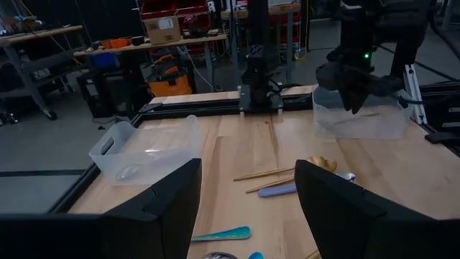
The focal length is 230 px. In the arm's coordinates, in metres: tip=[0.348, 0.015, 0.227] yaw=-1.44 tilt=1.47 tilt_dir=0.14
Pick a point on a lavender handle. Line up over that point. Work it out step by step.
Lavender handle: pixel (286, 189)
Spot straight below the gripper: below the picture
Error right in the picture ≈ 0.063 m
Error up in the picture ≈ 0.230 m
Picture right, in the arm's axes = (cos(yaw), sin(yaw)) = (cos(-1.44), sin(-1.44)) = (0.130, -0.991)
Picture up, in the arm's axes = (-sin(yaw), cos(yaw)) = (0.991, 0.130)
Move = error right × picture right + error up × picture up = 0.063 × (0.130, -0.991) + 0.230 × (0.991, 0.130) = (0.236, -0.033) m
Target = tip + move = (0.348, 0.015) + (0.236, -0.033) = (0.584, -0.018) m
Distance to move = √(0.236² + (-0.033)²) = 0.238 m
Lined up before moving (within 0.02 m)? 0.238 ≥ 0.02, so no
